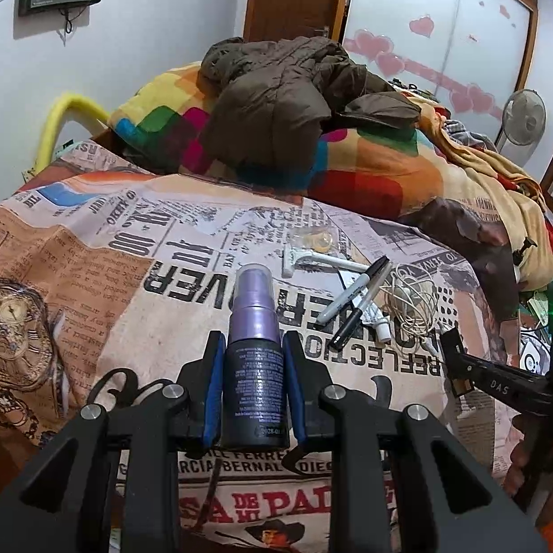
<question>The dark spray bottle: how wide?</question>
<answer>2.3 cm.</answer>
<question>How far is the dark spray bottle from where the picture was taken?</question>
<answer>9.3 cm.</answer>
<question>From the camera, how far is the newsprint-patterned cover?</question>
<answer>27.4 cm.</answer>
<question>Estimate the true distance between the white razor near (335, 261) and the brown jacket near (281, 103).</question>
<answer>23.2 cm.</answer>
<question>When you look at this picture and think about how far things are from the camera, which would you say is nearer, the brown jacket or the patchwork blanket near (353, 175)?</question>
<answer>The brown jacket.</answer>
